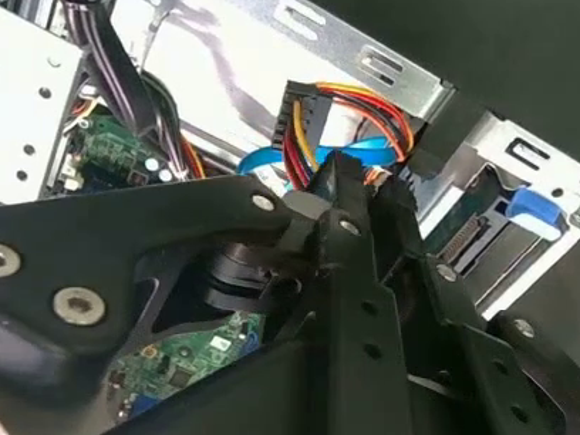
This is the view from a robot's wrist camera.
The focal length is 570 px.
If you measured from the camera, how much farther would the point at x=259, y=41 be than the point at x=151, y=275? Answer: About 21.6 centimetres.
How far would I have to move to get from the point at x=188, y=161 to the point at x=151, y=275 in a straight line? Answer: About 18.5 centimetres.
i need the depth for the point at x=449, y=121 Answer: About 14.4 centimetres.
Checking: how far is the point at x=103, y=384 from the point at x=145, y=249? Answer: About 2.2 centimetres.
